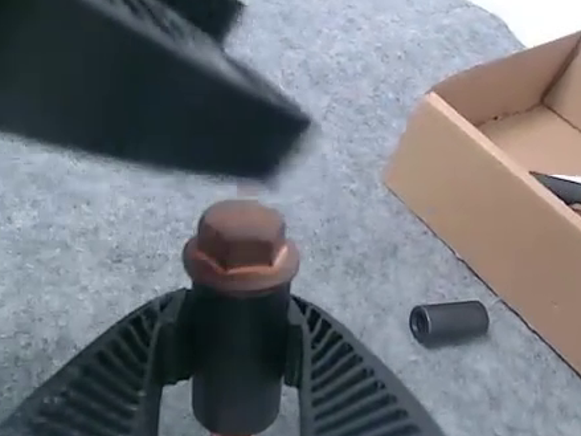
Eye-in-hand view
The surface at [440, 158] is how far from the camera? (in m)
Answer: Roughly 0.320 metres.
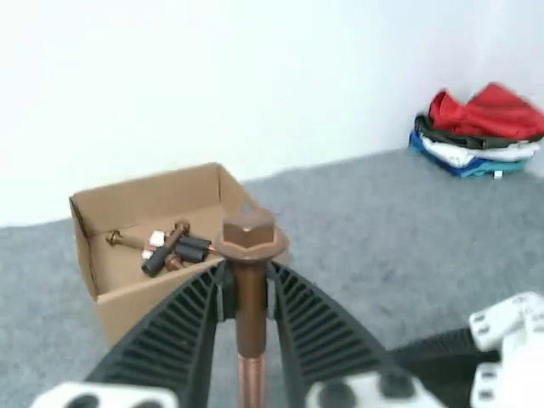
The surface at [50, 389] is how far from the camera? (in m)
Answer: Roughly 0.319 metres.
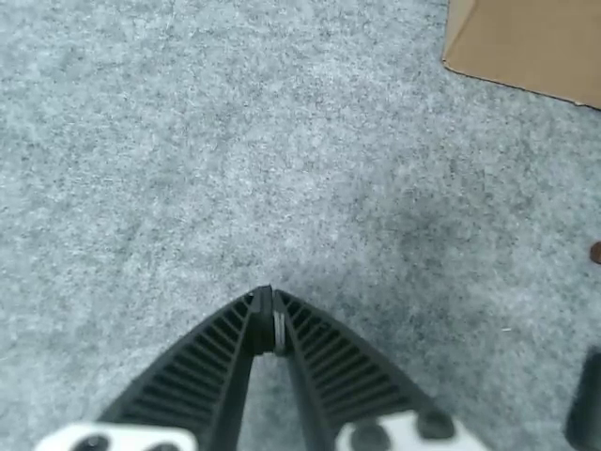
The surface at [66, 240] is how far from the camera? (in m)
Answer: Roughly 0.156 metres.
